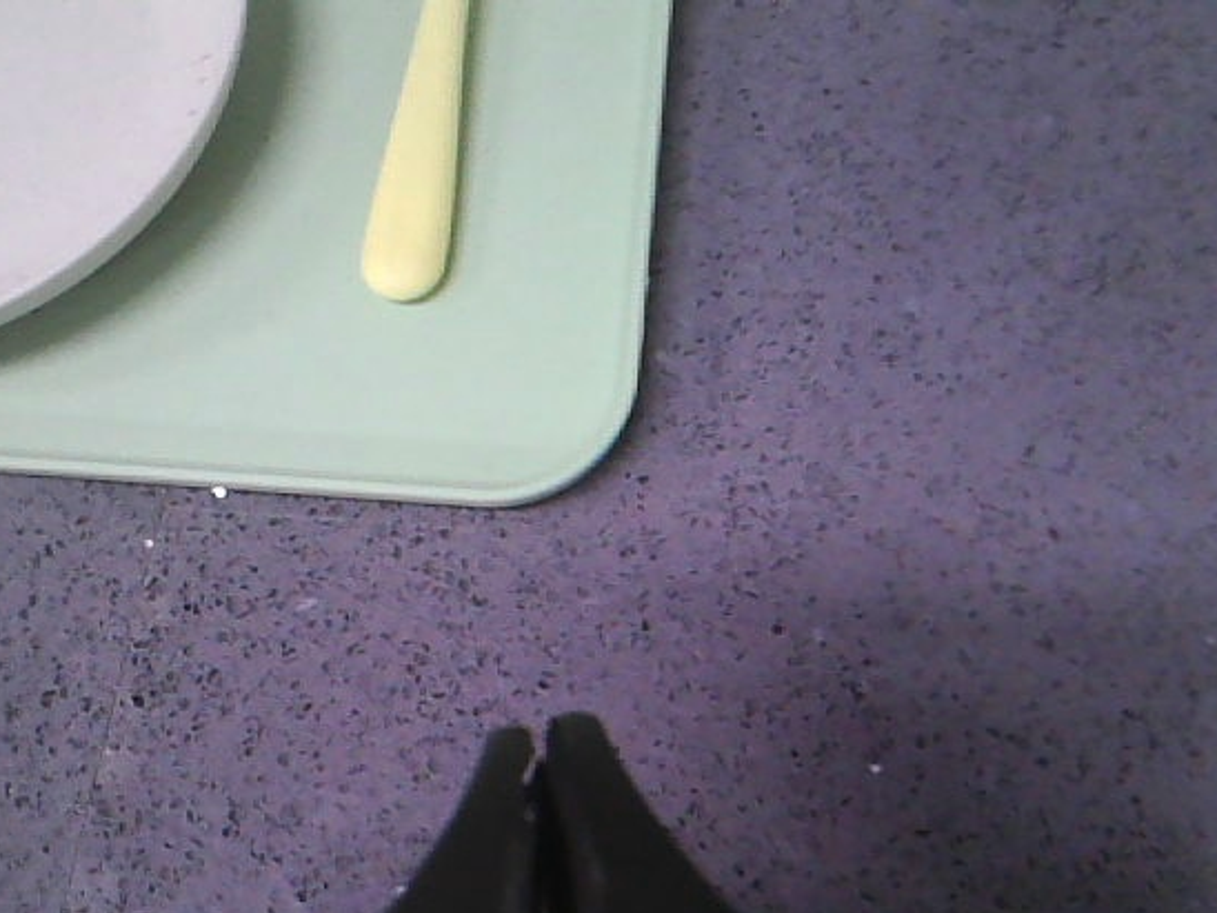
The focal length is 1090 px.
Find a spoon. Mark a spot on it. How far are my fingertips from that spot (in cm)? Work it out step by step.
Where the fingertips would meet: at (563, 807), depth: about 11.7 cm
Spoon: at (411, 216), depth: about 28.6 cm
Ahead = object depth - fingertip depth = 28.6 - 11.7 = 16.9 cm
Right of the fingertips: about -3.5 cm
Down from the fingertips: about -10.8 cm
Total distance = sqrt(ahead^2 + right^2 + down^2) = sqrt(16.9^2 + (-3.5)^2 + (-10.8)^2) = 20.4 cm
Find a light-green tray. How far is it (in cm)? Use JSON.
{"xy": [227, 354], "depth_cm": 28.5}
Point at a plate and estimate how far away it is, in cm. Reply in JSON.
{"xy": [56, 121], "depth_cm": 30.7}
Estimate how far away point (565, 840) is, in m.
0.09
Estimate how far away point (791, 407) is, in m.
0.27
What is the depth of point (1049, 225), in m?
0.28
